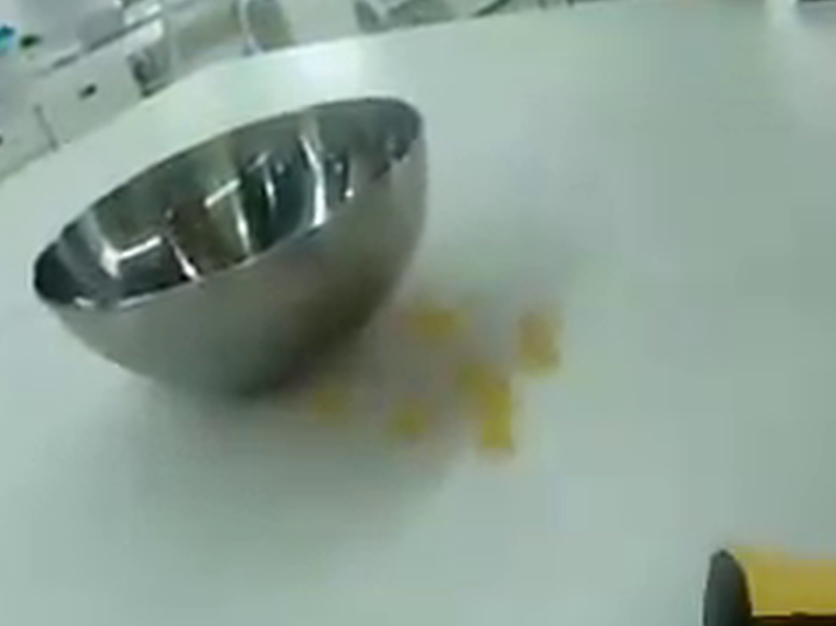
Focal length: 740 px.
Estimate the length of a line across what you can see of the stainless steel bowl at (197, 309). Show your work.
Real span ≈ 15.1 cm
Edge pixels: (81, 342), (425, 170)
Span in pixels = sqrt((425 - 81)^2 + (342 - 170)^2) = 385 px
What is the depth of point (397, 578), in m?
0.210
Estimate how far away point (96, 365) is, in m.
0.427
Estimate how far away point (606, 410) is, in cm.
24.2
